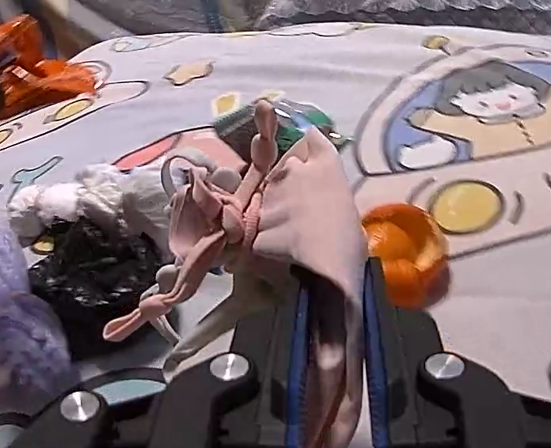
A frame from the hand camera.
how far away is the point at (x=298, y=171) from the camera in this shot
In inches, please. -> 5.0 inches.
how far away is the point at (x=462, y=89) from the camera in this shot
In inches, please. -> 14.7 inches.
how far away is the point at (x=179, y=119) from the camera in this shot
In inches, please. -> 17.2 inches.
